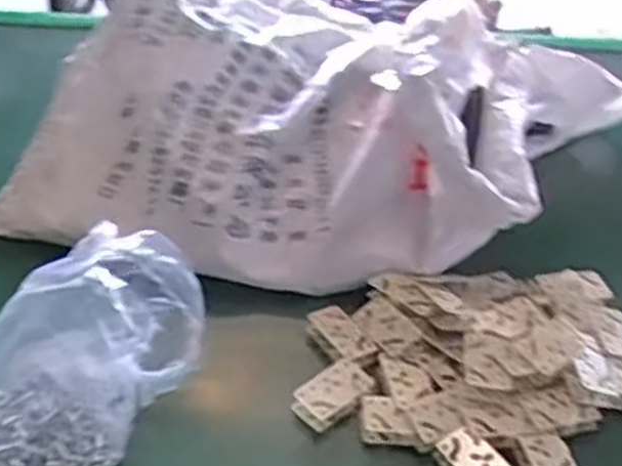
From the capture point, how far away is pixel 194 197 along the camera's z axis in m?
0.93

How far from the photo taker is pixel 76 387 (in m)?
0.75

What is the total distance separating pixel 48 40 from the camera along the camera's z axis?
5.527 ft

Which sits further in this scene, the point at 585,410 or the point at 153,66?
the point at 153,66

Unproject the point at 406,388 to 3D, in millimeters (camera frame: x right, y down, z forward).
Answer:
(94, 155, 810)

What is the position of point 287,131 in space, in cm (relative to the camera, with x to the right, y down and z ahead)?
(-3.0, -12.8, 101.5)

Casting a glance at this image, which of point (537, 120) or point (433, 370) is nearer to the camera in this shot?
point (433, 370)

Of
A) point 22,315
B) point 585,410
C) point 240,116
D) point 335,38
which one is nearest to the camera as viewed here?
point 22,315

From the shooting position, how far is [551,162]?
124.2cm

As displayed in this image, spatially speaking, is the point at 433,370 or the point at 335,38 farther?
the point at 335,38

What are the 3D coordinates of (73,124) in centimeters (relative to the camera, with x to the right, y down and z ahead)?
(-30.8, -14.1, 102.7)

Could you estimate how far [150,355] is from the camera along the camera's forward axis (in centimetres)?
74.8

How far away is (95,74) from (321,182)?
1.125 ft

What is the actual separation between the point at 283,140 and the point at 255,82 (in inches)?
4.17

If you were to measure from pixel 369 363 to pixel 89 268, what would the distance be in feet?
1.03

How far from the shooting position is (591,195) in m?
1.24

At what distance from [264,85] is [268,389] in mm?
402

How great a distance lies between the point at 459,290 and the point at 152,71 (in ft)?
1.50

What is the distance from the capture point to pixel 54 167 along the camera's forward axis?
99.3cm

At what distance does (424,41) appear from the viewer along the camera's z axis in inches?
39.83

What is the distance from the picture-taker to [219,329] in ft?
3.02

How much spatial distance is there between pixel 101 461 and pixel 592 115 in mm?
918

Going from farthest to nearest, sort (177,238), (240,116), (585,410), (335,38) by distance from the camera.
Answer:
(335,38) > (240,116) > (177,238) > (585,410)
